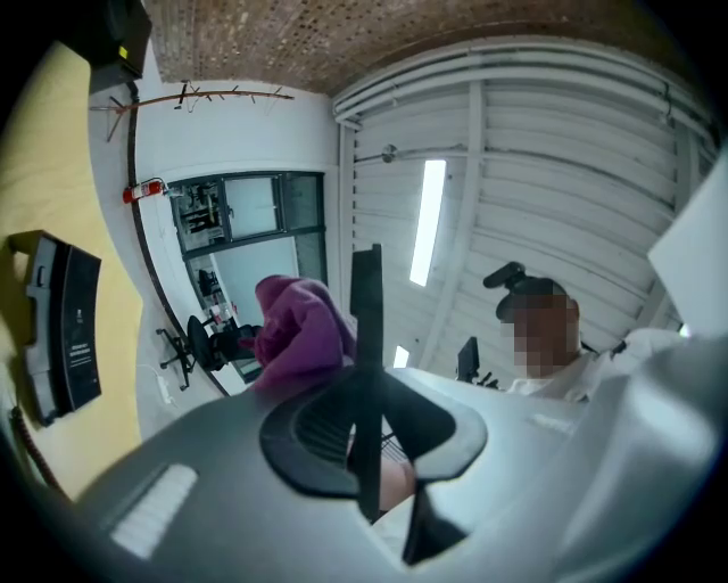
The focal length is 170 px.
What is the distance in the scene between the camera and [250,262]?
7.284 feet

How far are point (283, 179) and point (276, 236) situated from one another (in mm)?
833

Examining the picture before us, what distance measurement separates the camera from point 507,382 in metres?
1.488

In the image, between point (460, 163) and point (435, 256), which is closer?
point (460, 163)

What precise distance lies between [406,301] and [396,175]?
5.402 feet

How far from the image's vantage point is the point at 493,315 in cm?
150.9

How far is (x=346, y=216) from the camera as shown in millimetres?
2602

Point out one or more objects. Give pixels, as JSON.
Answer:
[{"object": "black wedge-shaped plastic telephone", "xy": [66, 330]}]

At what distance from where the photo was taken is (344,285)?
3.119 m

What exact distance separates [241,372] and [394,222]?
370.6 cm

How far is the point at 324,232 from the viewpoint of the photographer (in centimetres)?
290.9

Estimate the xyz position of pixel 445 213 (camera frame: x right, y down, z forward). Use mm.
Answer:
(838, -756, 1620)

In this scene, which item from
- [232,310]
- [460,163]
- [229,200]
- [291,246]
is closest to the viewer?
[460,163]

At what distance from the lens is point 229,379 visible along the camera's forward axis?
223.3cm

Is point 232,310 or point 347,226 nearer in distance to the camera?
point 232,310

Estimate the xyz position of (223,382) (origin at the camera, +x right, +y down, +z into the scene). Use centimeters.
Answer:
(-228.3, 155.5, 209.3)

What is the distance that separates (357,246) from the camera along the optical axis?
280.2 centimetres

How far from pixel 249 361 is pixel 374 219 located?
3336mm
